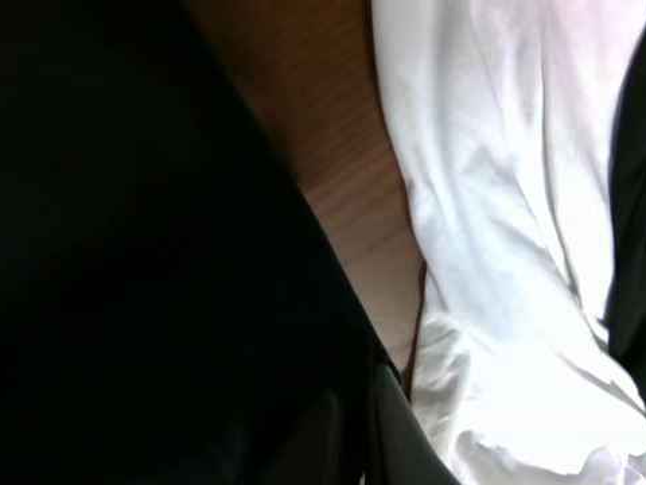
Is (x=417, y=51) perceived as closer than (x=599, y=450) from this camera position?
Yes

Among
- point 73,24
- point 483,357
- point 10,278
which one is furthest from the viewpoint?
point 483,357

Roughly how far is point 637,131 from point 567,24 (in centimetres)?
6.5

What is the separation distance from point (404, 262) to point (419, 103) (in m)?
0.076

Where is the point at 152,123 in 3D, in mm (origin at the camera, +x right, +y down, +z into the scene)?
(-67, -47, 178)

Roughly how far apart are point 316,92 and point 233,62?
3.5cm

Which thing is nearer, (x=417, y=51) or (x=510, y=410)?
(x=417, y=51)

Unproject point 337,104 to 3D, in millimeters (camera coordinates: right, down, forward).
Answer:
(7, -59, 187)

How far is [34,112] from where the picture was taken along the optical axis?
17.1cm

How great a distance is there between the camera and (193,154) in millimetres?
184

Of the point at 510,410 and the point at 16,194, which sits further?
the point at 510,410

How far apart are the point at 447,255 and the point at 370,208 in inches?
1.65

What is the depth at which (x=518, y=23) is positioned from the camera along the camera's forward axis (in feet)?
0.575

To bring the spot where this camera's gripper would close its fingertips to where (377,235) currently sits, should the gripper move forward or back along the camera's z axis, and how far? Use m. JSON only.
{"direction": "forward", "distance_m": 0.113}

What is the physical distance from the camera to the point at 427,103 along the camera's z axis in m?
0.180

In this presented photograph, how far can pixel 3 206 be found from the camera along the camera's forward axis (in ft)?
0.585

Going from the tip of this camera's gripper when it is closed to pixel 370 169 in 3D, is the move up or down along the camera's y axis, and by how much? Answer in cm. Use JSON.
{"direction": "up", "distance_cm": 6.8}

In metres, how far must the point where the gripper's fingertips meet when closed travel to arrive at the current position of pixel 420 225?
0.118

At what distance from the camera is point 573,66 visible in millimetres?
184

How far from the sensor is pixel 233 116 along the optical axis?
0.596ft

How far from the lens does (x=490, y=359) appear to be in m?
0.216

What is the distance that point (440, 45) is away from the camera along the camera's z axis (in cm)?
17.4

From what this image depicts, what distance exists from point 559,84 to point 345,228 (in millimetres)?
116

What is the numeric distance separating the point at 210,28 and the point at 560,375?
230mm

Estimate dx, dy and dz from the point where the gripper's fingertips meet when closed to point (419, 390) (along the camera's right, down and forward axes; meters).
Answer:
(0.044, 0.044, 0.134)

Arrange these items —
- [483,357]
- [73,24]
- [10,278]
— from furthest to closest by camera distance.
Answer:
[483,357]
[10,278]
[73,24]

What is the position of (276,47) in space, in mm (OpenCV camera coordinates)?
(-18, -79, 178)
